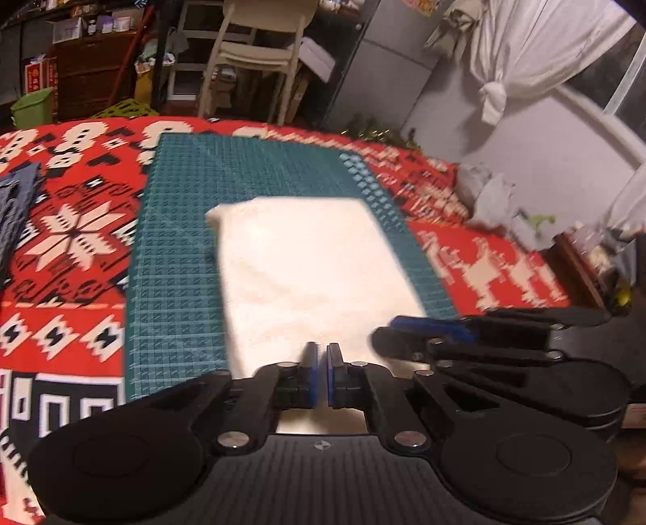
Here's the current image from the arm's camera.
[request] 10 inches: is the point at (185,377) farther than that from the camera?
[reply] no
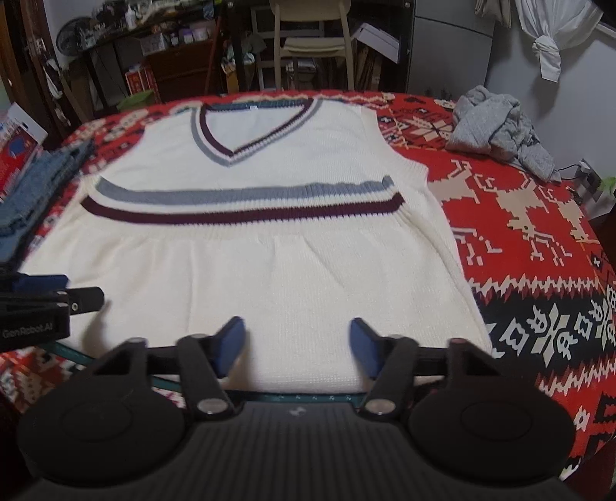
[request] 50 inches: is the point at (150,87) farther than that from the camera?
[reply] yes
